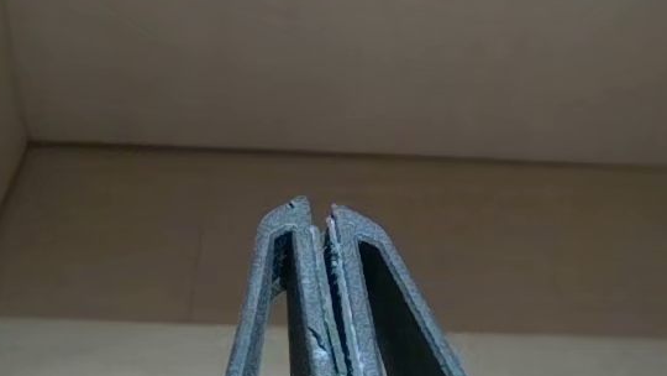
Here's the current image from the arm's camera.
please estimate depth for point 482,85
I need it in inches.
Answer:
approx. 49.3in
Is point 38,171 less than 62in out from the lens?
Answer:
yes
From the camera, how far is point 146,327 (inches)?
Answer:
approx. 38.4in
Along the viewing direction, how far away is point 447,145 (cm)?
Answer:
approx. 131.4cm
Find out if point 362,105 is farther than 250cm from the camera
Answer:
no
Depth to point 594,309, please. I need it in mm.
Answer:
approx. 1071mm
